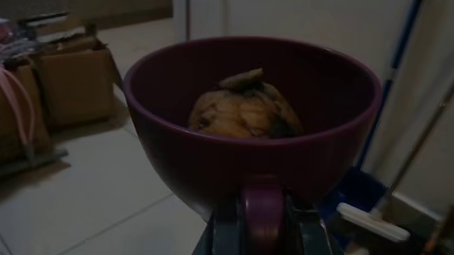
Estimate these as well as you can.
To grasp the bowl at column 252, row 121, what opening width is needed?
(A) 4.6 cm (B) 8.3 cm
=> B
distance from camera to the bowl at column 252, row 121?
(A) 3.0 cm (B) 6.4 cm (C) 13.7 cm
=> C
